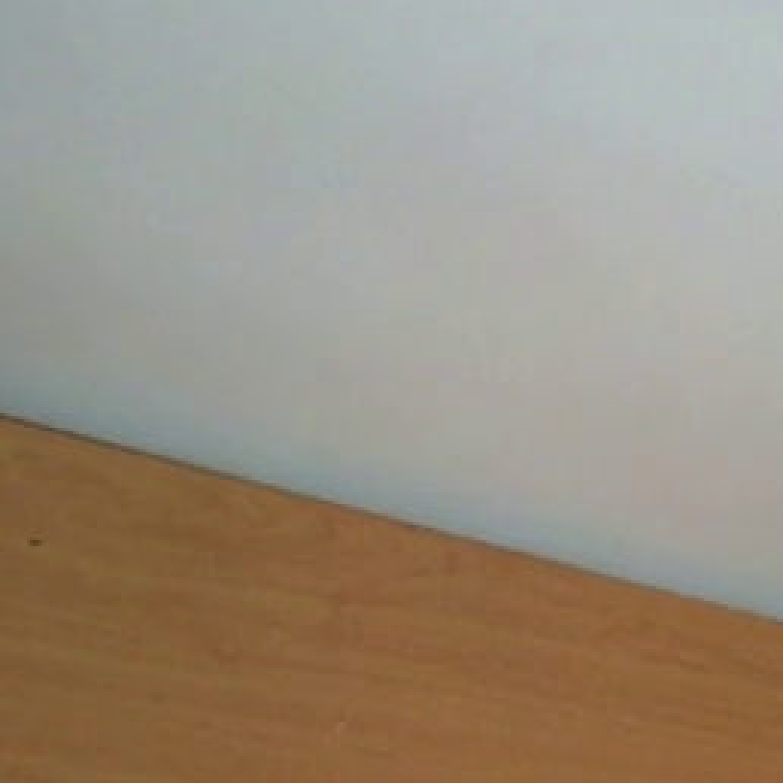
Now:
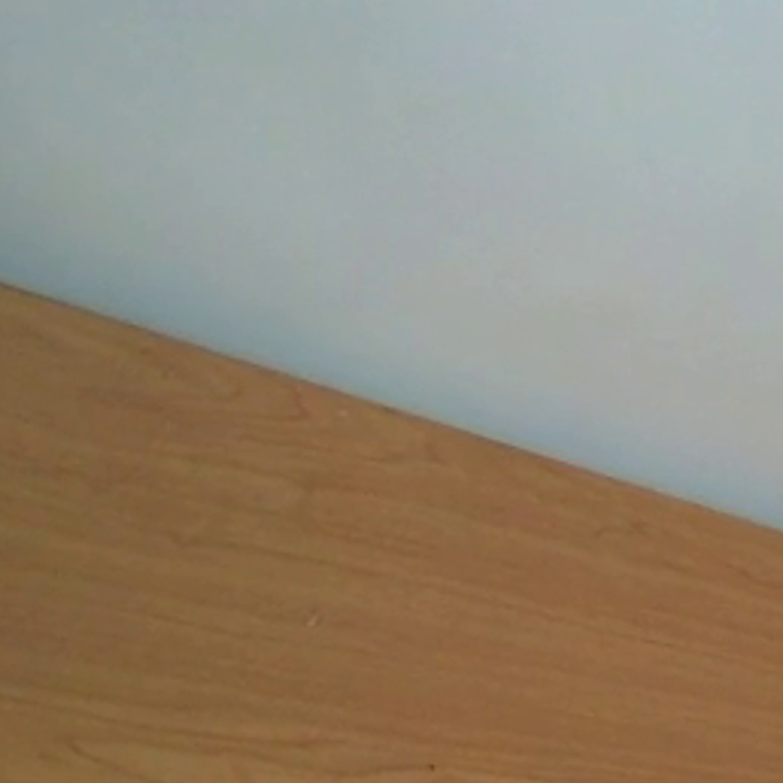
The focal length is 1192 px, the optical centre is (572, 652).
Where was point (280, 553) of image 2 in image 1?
[312, 665]
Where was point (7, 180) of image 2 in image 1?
[66, 343]
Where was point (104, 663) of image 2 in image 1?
[153, 771]
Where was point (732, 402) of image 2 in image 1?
[730, 506]
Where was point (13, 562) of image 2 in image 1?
[73, 683]
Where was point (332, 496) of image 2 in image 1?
[359, 610]
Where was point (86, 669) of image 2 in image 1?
[137, 777]
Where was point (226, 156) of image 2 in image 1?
[257, 314]
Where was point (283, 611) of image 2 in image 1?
[315, 718]
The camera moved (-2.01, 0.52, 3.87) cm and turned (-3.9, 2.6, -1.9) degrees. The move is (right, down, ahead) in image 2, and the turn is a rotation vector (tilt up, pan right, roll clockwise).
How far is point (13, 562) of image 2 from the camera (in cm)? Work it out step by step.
In image 1: (73, 683)
Lens distortion: small
Corrected for the turn = (73, 683) rotated by (3.9, -2.6, 1.9) degrees = (8, 584)
Shift in y = 584 - 562 = 22 px
Pixels from centre = 584 - 652 = -68 px
Depth = (focal length * move down - pixels from centre * move ahead) / shift = (1192 * 0.52 - (-68) * 3.87) / 22 = (619.84 - (-263.16)) / 22 = 883 / 22 = 40.1 cm
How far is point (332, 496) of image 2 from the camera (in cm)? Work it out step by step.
In image 1: (359, 610)
Lens distortion: small
Corrected for the turn = (359, 610) rotated by (3.9, -2.6, 1.9) degrees = (304, 520)
Shift in x = 304 - 332 = -28 px
Pixels from centre = 304 - 572 = -268 px
Depth = (focal length * move right - pixels from centre * move ahead) / shift = (1192 * (-2.01) - (-268) * 3.87) / (-28) = (-2395.92 - (-1037.16)) / (-28) = -1358.76 / (-28) = 48.5 cm
